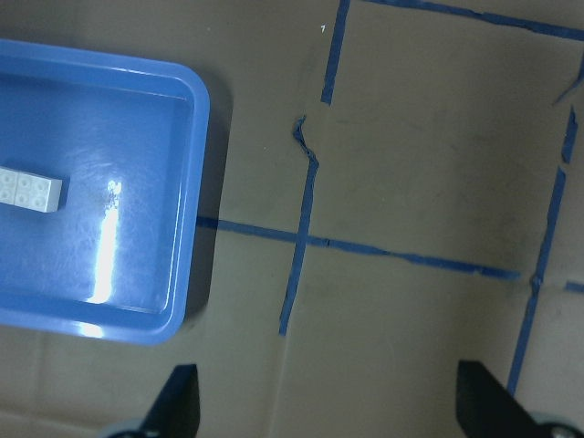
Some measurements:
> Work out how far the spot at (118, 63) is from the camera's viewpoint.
38.1 cm
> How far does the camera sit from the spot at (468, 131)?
40.8 cm
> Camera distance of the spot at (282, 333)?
43.0 cm
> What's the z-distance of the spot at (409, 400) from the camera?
43.4 cm
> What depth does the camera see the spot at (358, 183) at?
41.5 cm
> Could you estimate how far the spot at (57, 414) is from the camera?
44.5 cm
